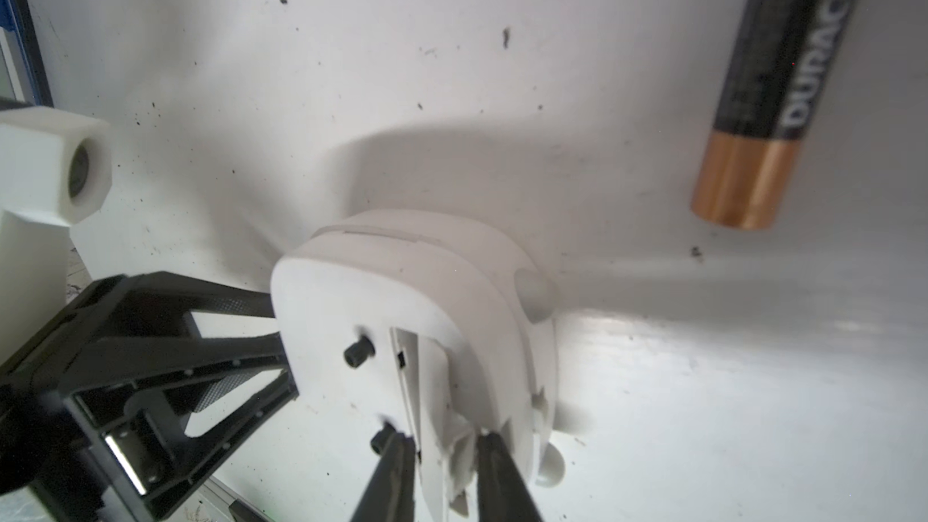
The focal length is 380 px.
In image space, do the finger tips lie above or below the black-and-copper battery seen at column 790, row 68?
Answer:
below
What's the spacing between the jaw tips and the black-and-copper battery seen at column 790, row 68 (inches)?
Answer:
approximately 3.9 in
